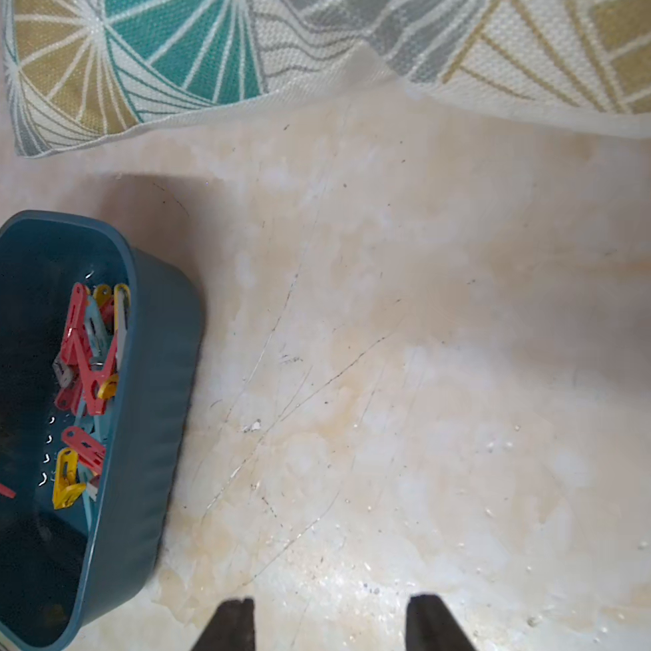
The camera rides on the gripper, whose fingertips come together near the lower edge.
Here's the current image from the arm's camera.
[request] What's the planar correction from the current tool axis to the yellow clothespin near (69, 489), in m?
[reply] left: 0.191 / down: 0.124
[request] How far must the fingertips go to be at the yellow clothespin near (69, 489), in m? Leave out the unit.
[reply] 0.299
